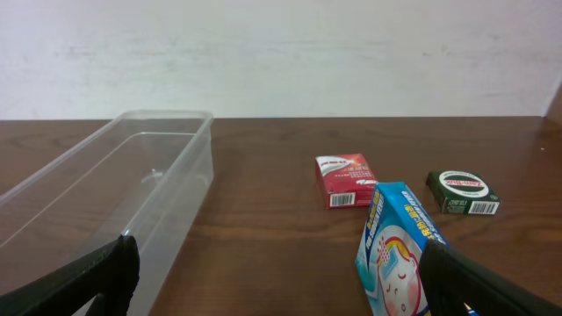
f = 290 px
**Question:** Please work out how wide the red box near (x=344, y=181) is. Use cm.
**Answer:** 6.9 centimetres

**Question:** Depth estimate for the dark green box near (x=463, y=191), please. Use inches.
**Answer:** 13.6 inches

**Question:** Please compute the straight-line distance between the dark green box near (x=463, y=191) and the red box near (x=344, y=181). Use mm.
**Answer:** 143 millimetres

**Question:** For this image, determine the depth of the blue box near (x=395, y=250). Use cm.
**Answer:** 20.5 centimetres

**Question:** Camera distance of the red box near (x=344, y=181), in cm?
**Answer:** 35.5 centimetres

